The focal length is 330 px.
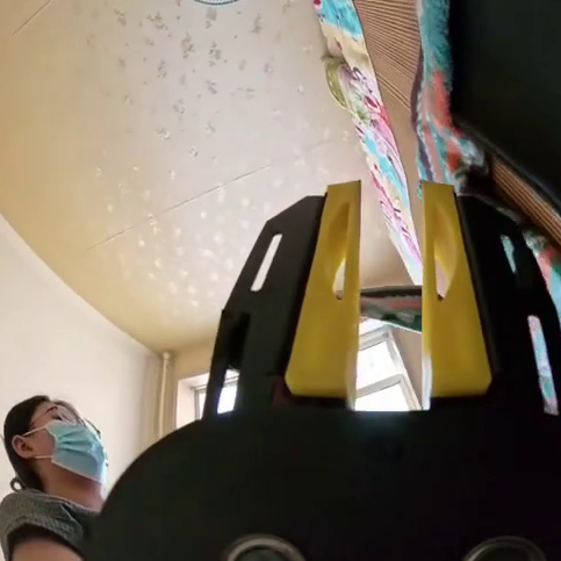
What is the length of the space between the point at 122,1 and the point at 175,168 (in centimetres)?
94.6

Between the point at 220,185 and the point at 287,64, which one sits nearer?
the point at 287,64

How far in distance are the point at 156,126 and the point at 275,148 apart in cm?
68.0

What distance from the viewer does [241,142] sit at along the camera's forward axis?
67.90 inches

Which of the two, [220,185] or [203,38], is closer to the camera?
[203,38]

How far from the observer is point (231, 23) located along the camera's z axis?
47.88 inches

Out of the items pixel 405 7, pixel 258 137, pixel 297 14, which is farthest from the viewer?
pixel 258 137

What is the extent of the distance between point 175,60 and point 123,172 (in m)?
0.752

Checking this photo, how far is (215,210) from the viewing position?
6.900ft

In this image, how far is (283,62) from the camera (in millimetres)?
1370

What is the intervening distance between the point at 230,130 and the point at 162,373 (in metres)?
2.498

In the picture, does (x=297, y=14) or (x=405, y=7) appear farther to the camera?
(x=297, y=14)

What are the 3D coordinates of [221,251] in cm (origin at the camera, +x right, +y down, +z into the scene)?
(-43.0, -19.5, 239.5)

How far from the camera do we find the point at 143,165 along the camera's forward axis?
71.10 inches

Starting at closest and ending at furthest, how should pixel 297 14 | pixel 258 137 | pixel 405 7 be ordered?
1. pixel 405 7
2. pixel 297 14
3. pixel 258 137

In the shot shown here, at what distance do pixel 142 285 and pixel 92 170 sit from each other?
3.444 feet

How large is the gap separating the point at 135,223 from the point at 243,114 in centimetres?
106.9

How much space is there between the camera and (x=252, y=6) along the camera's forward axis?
1.151 meters

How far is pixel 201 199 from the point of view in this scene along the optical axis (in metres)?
2.022

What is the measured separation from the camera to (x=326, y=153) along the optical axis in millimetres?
1810

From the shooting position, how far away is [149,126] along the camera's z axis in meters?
1.616

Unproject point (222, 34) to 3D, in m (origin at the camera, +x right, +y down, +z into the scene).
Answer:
(-0.350, -1.091, 1.254)

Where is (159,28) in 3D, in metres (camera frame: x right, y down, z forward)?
(-0.656, -1.083, 1.212)
